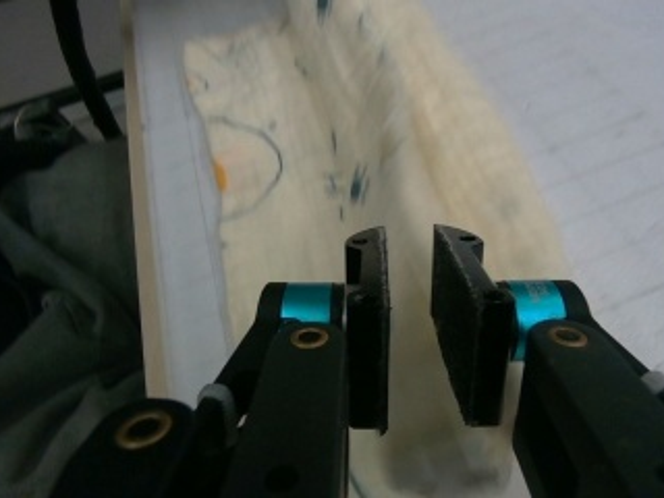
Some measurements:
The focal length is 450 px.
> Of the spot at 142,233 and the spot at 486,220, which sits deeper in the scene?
the spot at 142,233
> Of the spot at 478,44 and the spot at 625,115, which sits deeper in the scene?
the spot at 478,44
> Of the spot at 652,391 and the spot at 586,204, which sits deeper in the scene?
the spot at 586,204
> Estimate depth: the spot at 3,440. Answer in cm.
26.3 cm
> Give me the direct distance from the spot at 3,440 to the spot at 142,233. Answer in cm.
15.1 cm
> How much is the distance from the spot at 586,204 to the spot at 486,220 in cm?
4.4 cm
